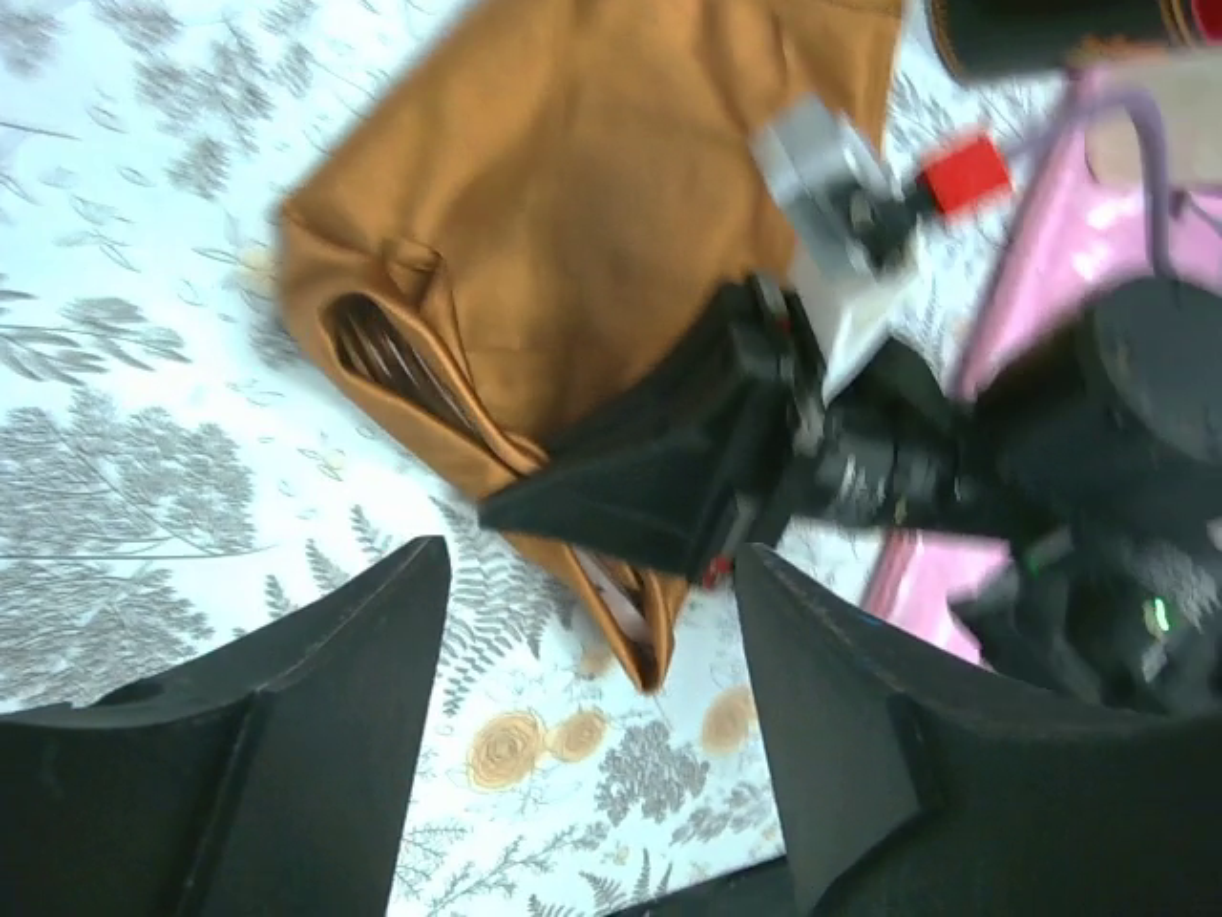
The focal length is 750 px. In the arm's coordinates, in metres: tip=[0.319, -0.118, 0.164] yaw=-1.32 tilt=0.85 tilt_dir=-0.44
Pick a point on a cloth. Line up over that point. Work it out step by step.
Cloth: at (541, 209)
Spot straight below the gripper: (351, 430)
Error right in the image ≈ 0.078 m
Error up in the image ≈ 0.077 m
Image right, in the arm's axes = (cos(yaw), sin(yaw)) = (cos(-1.32), sin(-1.32)) = (0.248, -0.969)
Image up, in the arm's axes = (-sin(yaw), cos(yaw)) = (0.969, 0.248)
Move = error right × image right + error up × image up = 0.078 × (0.248, -0.969) + 0.077 × (0.969, 0.248) = (0.094, -0.056) m
New position = tip + move = (0.319, -0.118) + (0.094, -0.056) = (0.413, -0.174) m
Length of the move = √(0.094² + (-0.056)²) = 0.109 m
Lined up already (within 0.02 m)? 0.109 ≥ 0.02, so no
